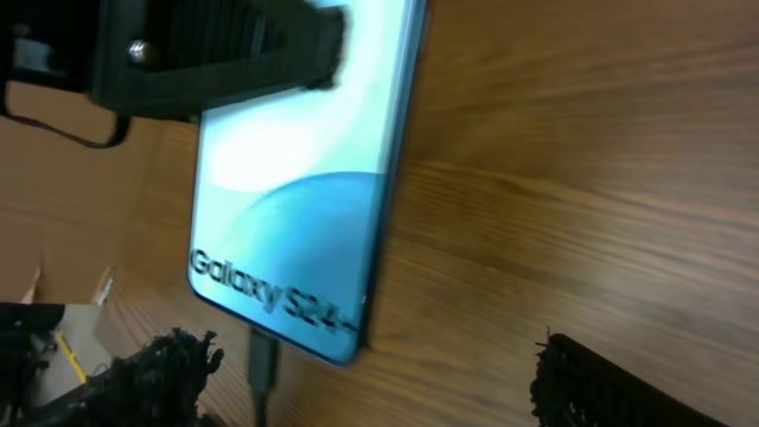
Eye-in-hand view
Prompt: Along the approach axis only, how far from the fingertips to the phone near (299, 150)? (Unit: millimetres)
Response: 37 millimetres

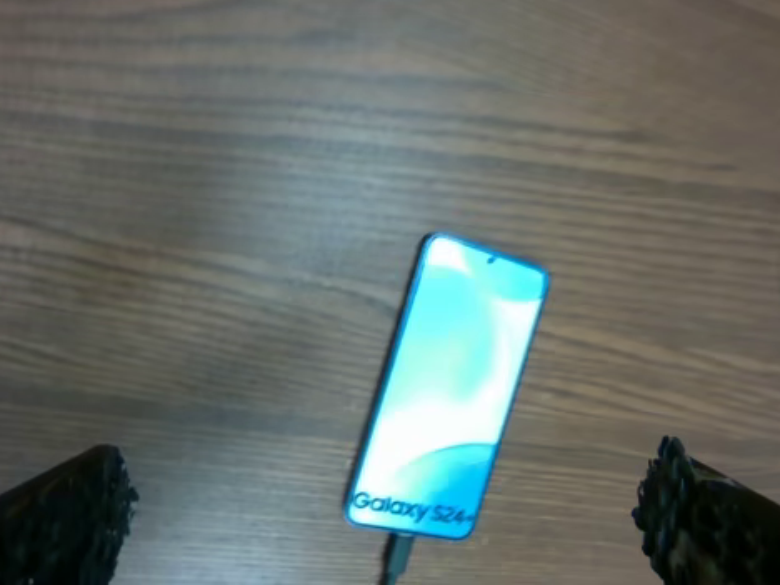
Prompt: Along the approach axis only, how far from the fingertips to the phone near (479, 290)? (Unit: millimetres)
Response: 186 millimetres

